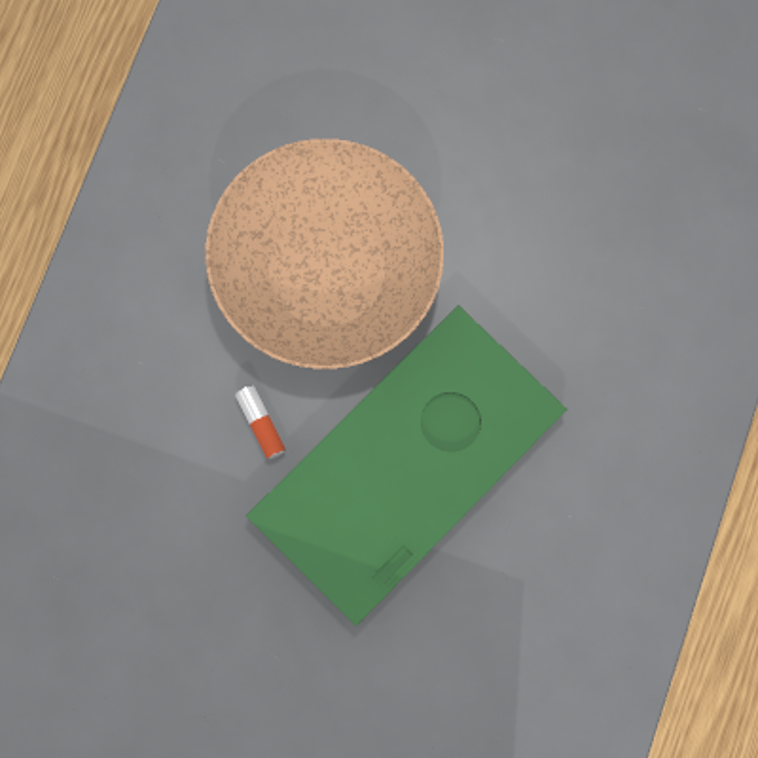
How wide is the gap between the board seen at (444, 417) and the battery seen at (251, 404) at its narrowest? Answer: about 14 mm
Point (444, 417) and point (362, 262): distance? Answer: about 126 mm
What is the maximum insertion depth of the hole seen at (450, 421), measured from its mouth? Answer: about 5 mm
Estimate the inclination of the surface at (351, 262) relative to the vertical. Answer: about 90°
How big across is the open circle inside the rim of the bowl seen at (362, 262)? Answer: about 155 mm
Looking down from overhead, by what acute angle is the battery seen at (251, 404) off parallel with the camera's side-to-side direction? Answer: about 63°
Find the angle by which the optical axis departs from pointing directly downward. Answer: about 11°
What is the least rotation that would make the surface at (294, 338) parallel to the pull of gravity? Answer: about 48°
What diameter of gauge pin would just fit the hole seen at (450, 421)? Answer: about 41 mm
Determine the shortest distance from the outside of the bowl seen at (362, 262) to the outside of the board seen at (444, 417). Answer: about 16 mm
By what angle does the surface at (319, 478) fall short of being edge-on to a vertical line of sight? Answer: about 90°
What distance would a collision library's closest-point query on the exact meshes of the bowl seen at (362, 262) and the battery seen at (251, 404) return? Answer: about 32 mm
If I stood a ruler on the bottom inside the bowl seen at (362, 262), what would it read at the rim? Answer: about 38 mm
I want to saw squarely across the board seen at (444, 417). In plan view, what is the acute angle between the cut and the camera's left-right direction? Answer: about 41°
